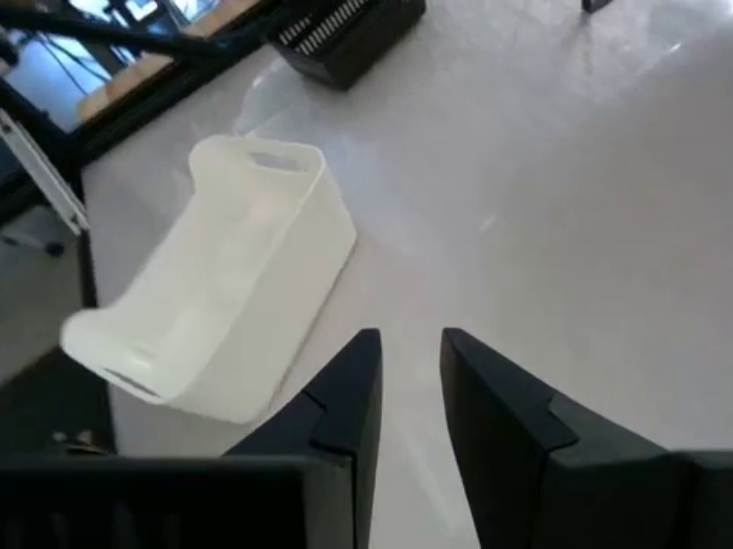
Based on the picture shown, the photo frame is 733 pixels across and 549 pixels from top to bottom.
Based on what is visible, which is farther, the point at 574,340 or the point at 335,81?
the point at 335,81

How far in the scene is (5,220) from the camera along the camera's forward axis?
679 millimetres

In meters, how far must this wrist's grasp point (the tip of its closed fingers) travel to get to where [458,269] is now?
0.26

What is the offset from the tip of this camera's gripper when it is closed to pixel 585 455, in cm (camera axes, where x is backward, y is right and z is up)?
(5.1, 1.3, -0.3)

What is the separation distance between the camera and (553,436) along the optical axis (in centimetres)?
6.3

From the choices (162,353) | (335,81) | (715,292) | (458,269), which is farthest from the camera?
(335,81)

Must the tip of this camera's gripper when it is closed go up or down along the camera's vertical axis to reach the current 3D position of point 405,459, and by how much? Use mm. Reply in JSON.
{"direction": "down", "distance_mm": 96}

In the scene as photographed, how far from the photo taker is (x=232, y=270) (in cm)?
44.0

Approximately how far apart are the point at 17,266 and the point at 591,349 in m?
0.65

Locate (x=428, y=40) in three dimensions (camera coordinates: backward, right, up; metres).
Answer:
(-0.517, 0.065, 0.246)

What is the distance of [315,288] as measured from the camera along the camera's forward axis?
1.212 ft

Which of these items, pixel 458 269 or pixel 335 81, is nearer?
pixel 458 269

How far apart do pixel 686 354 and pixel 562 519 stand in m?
0.27

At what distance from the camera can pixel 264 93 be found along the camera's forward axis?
1.913ft

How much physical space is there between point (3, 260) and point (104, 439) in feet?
1.21

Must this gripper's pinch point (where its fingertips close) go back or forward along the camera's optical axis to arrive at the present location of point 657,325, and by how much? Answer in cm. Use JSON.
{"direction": "forward", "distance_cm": 18.0}

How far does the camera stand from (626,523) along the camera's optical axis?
46 millimetres

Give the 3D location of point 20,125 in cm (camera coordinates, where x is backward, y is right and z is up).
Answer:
(-58.4, -40.6, 17.5)

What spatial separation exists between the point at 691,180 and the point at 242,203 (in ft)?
1.16

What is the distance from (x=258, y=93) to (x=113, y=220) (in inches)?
8.83

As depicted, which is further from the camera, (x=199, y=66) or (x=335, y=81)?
(x=199, y=66)

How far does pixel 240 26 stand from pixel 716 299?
651mm

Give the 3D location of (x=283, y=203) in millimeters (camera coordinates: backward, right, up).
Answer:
(-448, -75, 64)

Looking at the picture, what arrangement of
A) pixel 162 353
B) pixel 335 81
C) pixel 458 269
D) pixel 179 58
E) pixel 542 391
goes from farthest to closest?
pixel 179 58 → pixel 335 81 → pixel 162 353 → pixel 458 269 → pixel 542 391

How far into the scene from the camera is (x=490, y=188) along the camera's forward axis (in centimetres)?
38.6

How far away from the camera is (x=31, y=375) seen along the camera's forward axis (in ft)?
1.59

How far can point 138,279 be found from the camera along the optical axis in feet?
1.29
